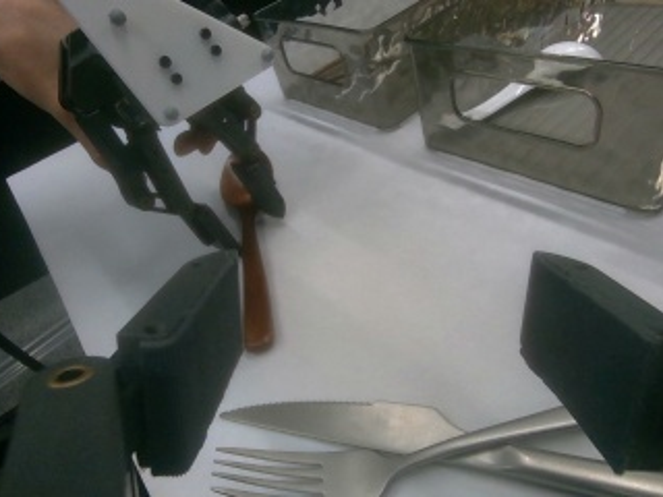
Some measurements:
Operator: How far into the scene is the spot at 630,123, counting from the camera?
Robot: About 19.5cm.
Operator: does the spot at 67,73 exceed 9.9cm in distance from the camera
Answer yes or no.
Robot: Yes.
Operator: Which is at a greater distance from the camera, the knife at 338,423 or the spot at 214,152?
Robot: The spot at 214,152.
